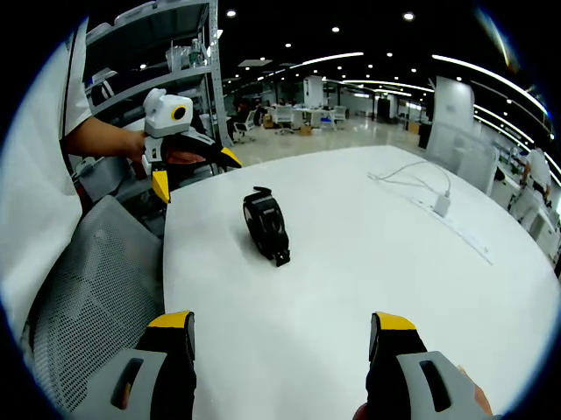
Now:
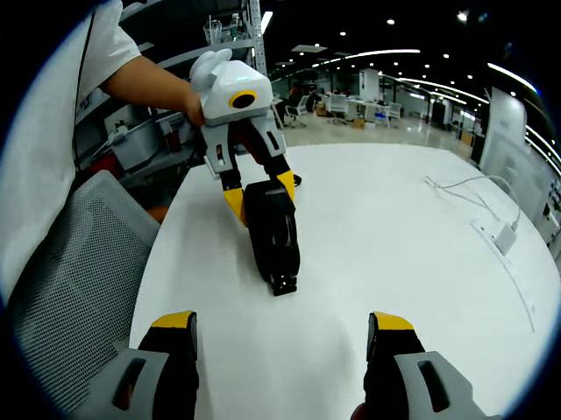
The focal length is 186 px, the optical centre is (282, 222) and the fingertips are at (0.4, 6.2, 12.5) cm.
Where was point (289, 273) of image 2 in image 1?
[285, 249]
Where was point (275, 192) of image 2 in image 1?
[266, 199]
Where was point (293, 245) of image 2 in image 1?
[283, 231]
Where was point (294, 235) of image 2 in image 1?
[282, 224]
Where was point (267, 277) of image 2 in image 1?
[269, 255]
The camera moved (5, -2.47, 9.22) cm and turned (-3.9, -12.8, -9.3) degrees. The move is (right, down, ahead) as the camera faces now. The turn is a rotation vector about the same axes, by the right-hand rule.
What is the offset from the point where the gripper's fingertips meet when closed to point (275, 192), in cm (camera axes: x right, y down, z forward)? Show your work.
In image 1: (266, 199)
Lens distortion: small
With the camera's turn undone = (266, 199) rotated by (3.9, 12.8, 9.3) degrees = (313, 187)
Disparity in x = 313 - 275 = 38 px
Pixels from centre = 313 - 282 = 31 px
Depth = (focal length * move right - pixels from centre * move ahead) / disparity = (186 * 5 - 31 * 9.22) / 38 = (930 - 285.82) / 38 = 644.18 / 38 = 17.0 cm
Right of the camera = (x - centre x) * depth / focal length = (275 - 282) * 17.0 / 186 = -0.6 cm
Down from the camera = (y - centre y) * depth / focal length = (192 - 222) * 17.0 / 186 = -2.7 cm
From the fingertips = (right, down, depth) - fingertips = (-0.6, -2.7, 17.0) - (0.4, 6.2, 12.5) = (-1.0, -8.9, 4.5) cm
Between the fingers? no
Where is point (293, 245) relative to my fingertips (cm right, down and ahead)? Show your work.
In image 1: (283, 231)
Lens distortion: small
With the camera's turn undone = (283, 231) rotated by (3.9, 12.8, 9.3) degrees = (325, 222)
Disparity in x = 325 - 293 = 32 px
Pixels from centre = 325 - 282 = 43 px
Depth = (focal length * move right - pixels from centre * move ahead) / disparity = (186 * 5 - 43 * 9.22) / 32 = (930 - 396.46) / 32 = 533.54 / 32 = 16.7 cm
Right of the camera = (x - centre x) * depth / focal length = (293 - 282) * 16.7 / 186 = 1.0 cm
Down from the camera = (y - centre y) * depth / focal length = (245 - 222) * 16.7 / 186 = 2.1 cm
From the fingertips = (right, down, depth) - fingertips = (1.0, 2.1, 16.7) - (0.4, 6.2, 12.5) = (0.6, -4.1, 4.2) cm
Between the fingers? no
